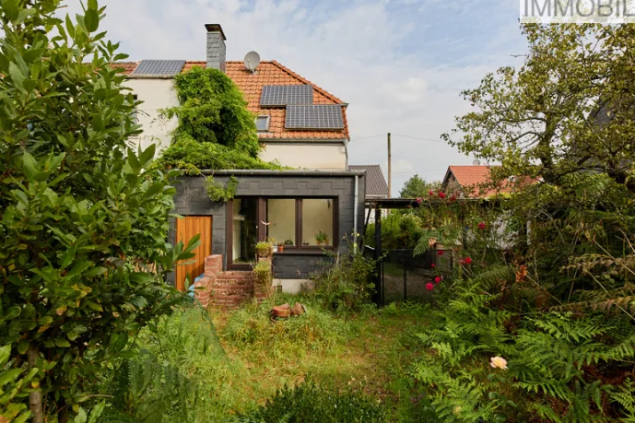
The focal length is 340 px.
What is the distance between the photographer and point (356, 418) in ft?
8.32

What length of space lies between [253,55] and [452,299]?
13.2 meters

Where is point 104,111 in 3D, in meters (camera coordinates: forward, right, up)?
(1.27, -0.83, 0.39)

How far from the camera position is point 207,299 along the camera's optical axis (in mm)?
7143

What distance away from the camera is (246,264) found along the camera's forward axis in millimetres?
8489

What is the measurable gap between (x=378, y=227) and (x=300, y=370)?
4.02m

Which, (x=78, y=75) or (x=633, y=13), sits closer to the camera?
(x=78, y=75)

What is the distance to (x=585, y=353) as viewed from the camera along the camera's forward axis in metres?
3.07

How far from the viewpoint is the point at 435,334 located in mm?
4865

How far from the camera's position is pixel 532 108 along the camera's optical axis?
5.68 m

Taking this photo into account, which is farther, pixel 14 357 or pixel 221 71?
pixel 221 71

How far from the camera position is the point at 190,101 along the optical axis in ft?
36.3

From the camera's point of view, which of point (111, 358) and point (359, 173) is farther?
point (359, 173)

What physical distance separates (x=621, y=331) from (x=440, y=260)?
5.19m

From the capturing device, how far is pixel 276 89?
14375mm

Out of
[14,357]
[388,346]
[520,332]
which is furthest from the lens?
[388,346]

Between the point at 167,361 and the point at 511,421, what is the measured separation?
11.4ft

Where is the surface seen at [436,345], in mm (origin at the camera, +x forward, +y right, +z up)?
(3830, 1276, -1467)

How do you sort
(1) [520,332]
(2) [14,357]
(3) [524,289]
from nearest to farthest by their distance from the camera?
(2) [14,357]
(1) [520,332]
(3) [524,289]

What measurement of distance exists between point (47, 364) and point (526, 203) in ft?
19.0

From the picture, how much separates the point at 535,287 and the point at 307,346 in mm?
3242

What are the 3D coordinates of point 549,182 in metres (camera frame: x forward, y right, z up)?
(5.80, 3.65, 0.45)

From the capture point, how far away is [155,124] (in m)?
11.9
